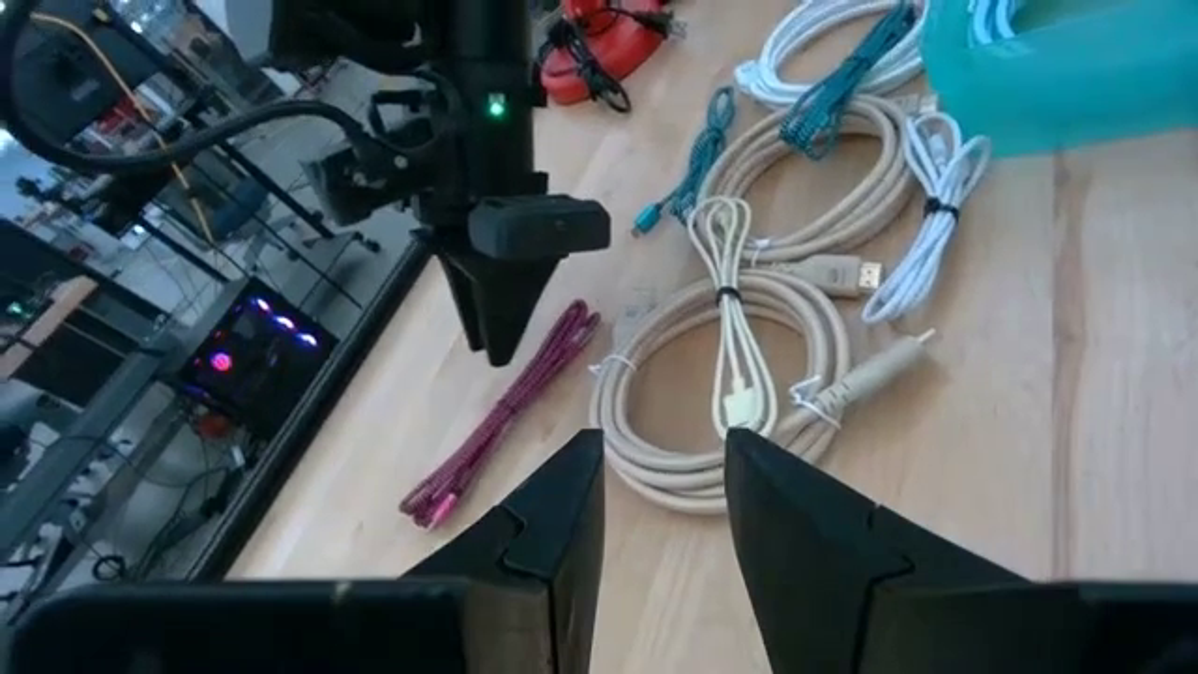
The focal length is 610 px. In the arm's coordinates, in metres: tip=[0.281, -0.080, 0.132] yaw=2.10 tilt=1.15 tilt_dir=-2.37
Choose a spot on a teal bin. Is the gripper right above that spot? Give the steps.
Teal bin: pixel (1088, 81)
Going straight down, the gripper lands at: (845, 655)
Offset right in the picture ≈ 0.159 m
Offset up in the picture ≈ 0.189 m
Picture right, in the arm's axes = (cos(yaw), sin(yaw)) = (cos(2.10), sin(2.10)) = (-0.505, 0.863)
Picture up, in the arm's axes = (-sin(yaw), cos(yaw)) = (-0.863, -0.505)
Move = offset right · picture right + offset up · picture up = 0.159 · (-0.505, 0.863) + 0.189 · (-0.863, -0.505) = (-0.243, 0.042) m
Target = tip + move = (0.281, -0.080) + (-0.243, 0.042) = (0.038, -0.038) m
Length of the move = √((-0.243)² + 0.042²) = 0.247 m
Lined up (within 0.02 m)? 0.247 ≥ 0.02, so no
